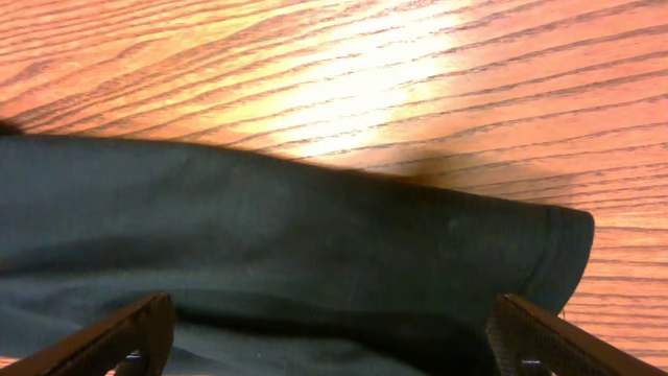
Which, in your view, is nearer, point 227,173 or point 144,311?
point 144,311

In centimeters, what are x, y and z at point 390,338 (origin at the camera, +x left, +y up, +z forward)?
(-3.4, -8.6, 19.2)

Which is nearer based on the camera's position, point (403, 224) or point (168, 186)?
point (403, 224)

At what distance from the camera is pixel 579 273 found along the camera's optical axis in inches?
5.92

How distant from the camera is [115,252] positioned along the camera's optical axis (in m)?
0.21

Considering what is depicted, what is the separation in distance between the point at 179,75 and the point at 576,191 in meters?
0.22

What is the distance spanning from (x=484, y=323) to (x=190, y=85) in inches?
8.16

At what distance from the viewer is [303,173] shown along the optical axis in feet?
0.60

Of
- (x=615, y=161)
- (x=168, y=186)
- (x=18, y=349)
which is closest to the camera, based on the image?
(x=615, y=161)

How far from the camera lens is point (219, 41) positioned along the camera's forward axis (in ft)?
0.61

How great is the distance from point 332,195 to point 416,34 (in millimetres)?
91

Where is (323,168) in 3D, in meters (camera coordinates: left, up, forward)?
(0.004, 0.010, 0.187)

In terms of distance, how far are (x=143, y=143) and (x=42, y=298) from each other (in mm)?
133

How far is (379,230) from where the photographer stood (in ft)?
0.58

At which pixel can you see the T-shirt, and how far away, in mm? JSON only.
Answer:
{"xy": [312, 230], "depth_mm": 184}

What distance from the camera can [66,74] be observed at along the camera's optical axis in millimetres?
208

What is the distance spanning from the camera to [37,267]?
0.734ft

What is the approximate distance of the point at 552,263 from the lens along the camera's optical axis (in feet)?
0.50
